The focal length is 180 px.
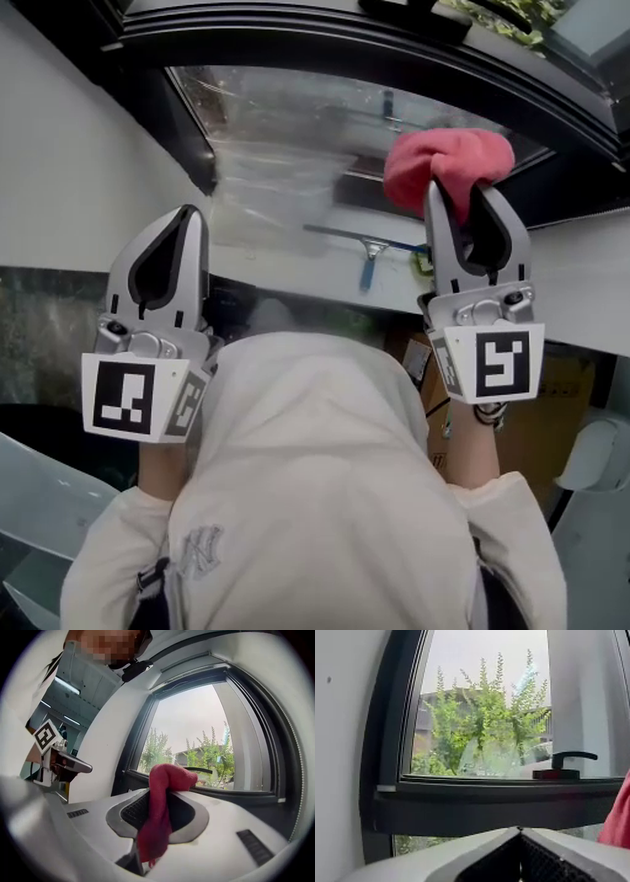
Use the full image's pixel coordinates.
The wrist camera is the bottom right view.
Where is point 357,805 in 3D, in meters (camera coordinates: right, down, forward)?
(-0.172, 0.074, 0.253)

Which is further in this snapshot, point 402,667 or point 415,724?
point 415,724

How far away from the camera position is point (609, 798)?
322 mm

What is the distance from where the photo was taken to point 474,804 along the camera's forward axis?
31.3 cm

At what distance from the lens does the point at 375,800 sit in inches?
11.74

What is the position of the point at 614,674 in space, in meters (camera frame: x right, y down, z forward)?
(0.527, -0.309, 0.488)

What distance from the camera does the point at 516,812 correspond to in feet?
1.040

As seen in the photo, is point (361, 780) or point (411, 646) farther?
point (411, 646)

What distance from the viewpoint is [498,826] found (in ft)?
1.034

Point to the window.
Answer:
(495, 696)

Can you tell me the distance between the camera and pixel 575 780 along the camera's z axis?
33.9 cm

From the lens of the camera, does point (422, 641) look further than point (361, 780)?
Yes

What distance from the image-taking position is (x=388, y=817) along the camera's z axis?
0.999ft

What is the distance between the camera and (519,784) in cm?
33.4

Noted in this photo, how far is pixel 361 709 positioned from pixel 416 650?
159mm

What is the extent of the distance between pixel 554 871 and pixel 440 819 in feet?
0.857

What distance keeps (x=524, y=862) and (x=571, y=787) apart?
0.266 metres

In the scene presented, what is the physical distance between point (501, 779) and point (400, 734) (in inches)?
7.97
